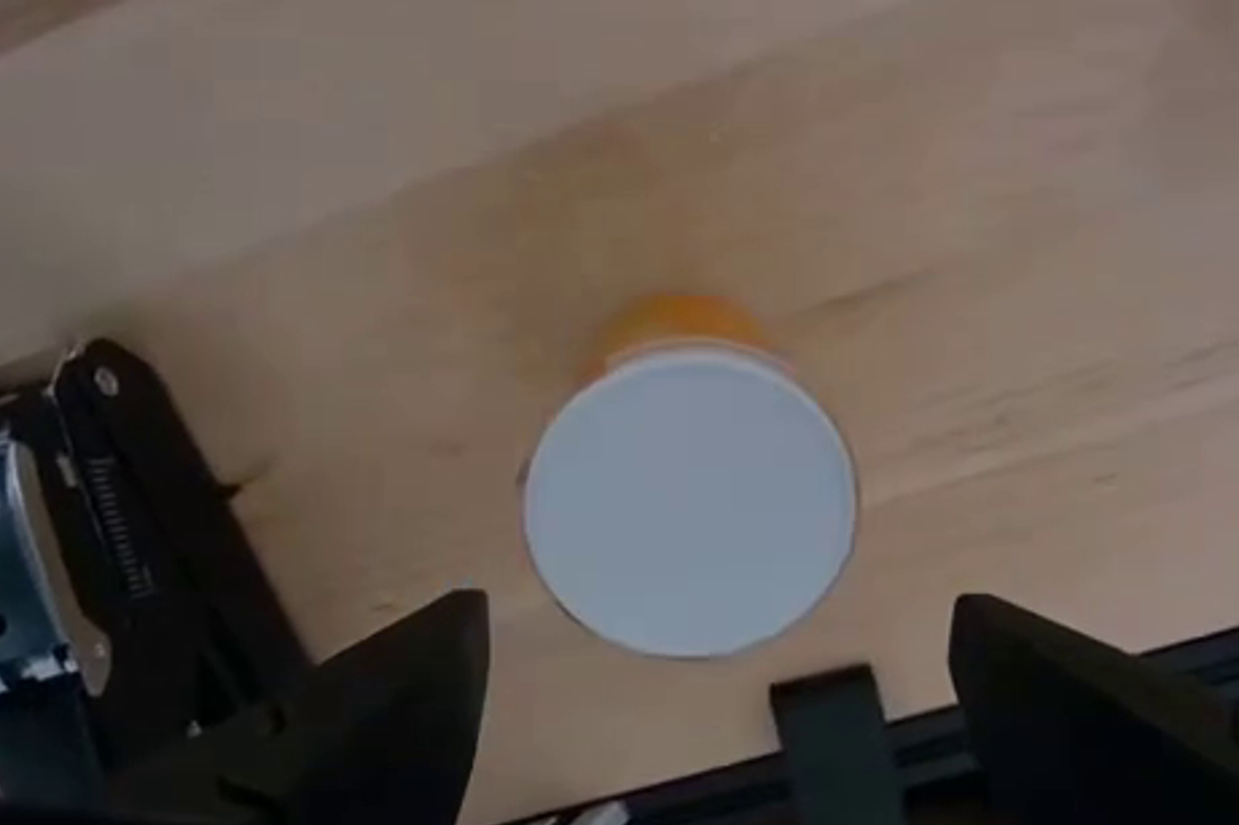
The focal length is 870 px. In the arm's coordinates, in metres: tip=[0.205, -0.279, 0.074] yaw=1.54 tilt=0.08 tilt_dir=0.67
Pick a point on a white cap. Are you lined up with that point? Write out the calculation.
White cap: pixel (689, 479)
Going straight down, the gripper lands at: (724, 607)
Offset right in the picture ~ -0.006 m
Offset up in the picture ~ 0.019 m
Picture right, in the arm's axes = (cos(yaw), sin(yaw)) = (cos(1.54), sin(1.54)) = (0.031, 1.000)
Picture up, in the arm's axes = (-sin(yaw), cos(yaw)) = (-1.000, 0.031)
Move = offset right * picture right + offset up * picture up = -0.006 * (0.031, 1.000) + 0.019 * (-1.000, 0.031) = (-0.019, -0.005) m
Goal = tip + move = (0.205, -0.279) + (-0.019, -0.005) = (0.186, -0.284) m
Length of the move = sqrt((-0.019)**2 + (-0.005)**2) = 0.01965 m
Lined up (within 0.02 m)? 0.01965 < 0.02, so yes
